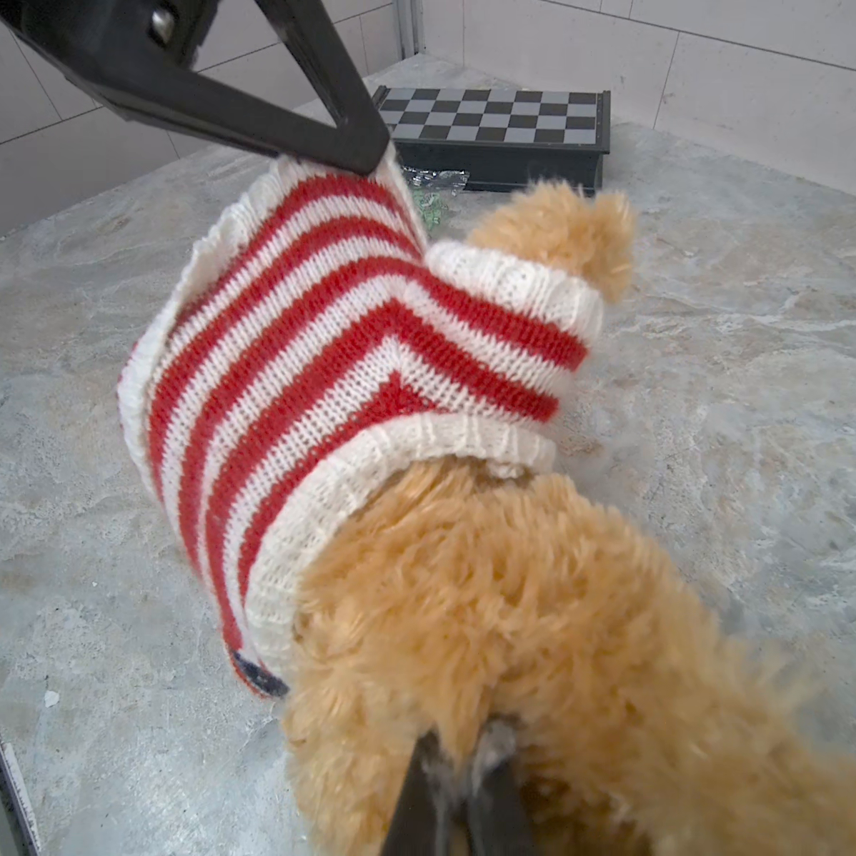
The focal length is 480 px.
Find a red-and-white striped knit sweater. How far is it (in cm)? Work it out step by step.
Position in the image: (340, 351)
Opposite edges: (170, 521), (488, 250)
Apparent size = sqrt((488 - 170)^2 + (521 - 250)^2) = 418 px
Real size: about 11.0 cm
Depth = focal length * real size / apparent size = 480 * 11.0 / 418 = 12.6 cm
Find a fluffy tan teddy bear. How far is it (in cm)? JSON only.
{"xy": [479, 595], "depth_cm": 9.2}
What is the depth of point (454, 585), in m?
0.10
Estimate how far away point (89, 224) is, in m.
0.48
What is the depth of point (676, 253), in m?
0.41
